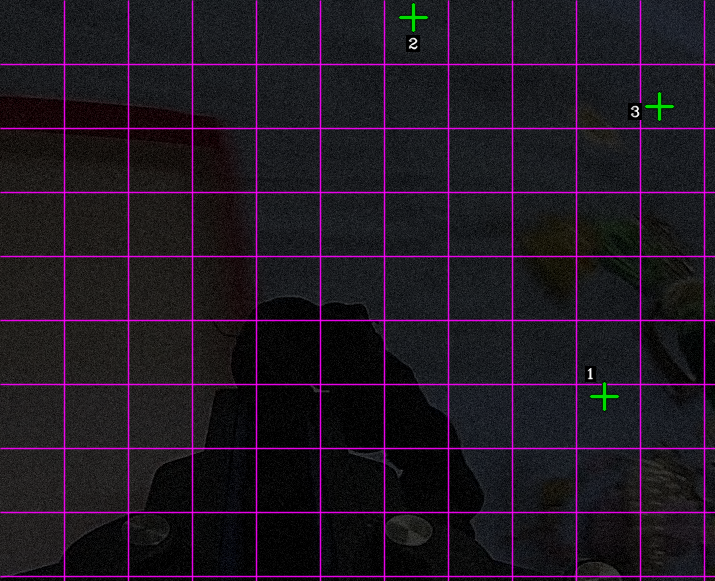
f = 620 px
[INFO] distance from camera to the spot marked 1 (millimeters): 290
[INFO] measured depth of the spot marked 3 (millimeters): 487
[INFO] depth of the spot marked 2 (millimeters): 384
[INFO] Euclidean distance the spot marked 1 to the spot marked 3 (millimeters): 323
